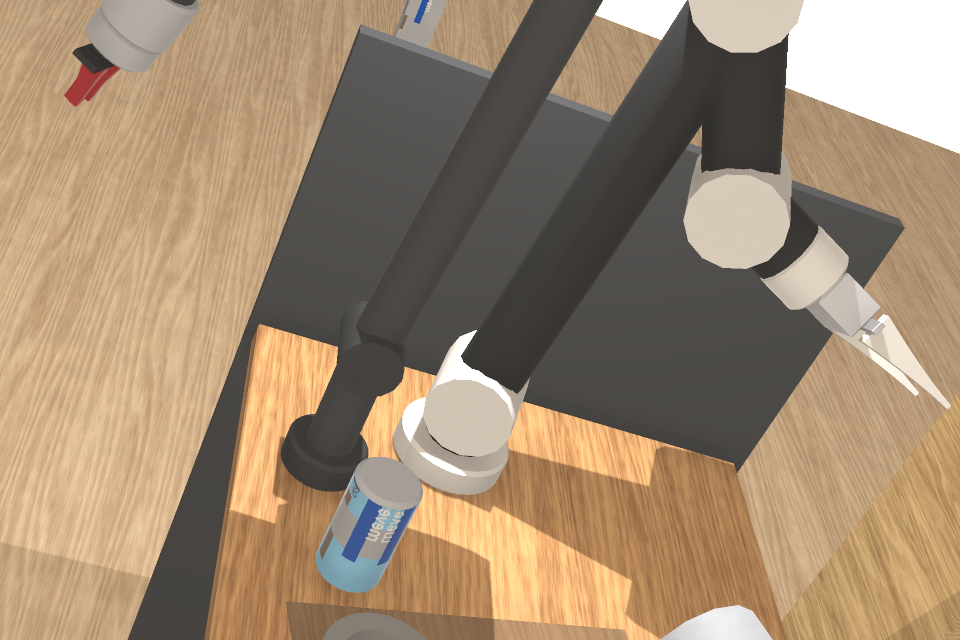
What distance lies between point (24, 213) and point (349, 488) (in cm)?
199.3

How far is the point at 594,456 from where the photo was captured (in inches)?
62.09

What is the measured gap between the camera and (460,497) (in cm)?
142.3

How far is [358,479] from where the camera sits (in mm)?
1197

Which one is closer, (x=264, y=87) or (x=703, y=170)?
(x=703, y=170)

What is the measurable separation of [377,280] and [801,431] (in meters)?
2.271

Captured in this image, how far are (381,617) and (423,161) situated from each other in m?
0.492

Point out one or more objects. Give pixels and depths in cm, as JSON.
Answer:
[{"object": "can", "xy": [368, 524], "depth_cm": 119.9}]

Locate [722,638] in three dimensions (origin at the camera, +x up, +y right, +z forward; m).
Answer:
(-0.202, 0.153, 0.843)

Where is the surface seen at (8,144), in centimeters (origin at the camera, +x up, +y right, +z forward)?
(41.3, -110.9, 313.5)

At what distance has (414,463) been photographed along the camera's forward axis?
1.412m

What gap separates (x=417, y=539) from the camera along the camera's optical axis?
134.5 cm

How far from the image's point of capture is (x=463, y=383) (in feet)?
4.445

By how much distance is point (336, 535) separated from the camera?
1.225 m

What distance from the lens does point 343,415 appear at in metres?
1.309

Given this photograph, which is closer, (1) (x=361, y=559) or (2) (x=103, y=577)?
(1) (x=361, y=559)

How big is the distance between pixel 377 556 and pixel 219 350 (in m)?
1.688

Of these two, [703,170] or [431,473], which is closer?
[703,170]
